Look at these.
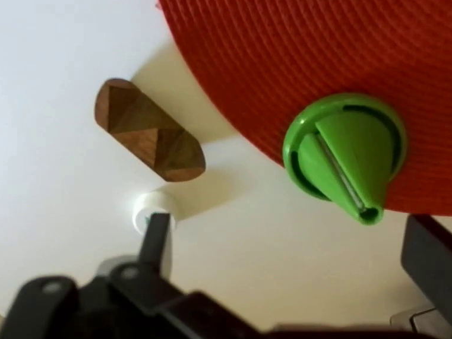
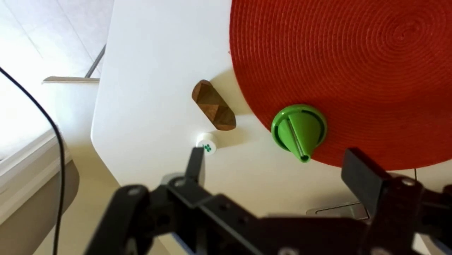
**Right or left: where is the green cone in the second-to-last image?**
right

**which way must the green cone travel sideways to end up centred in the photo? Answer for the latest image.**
left

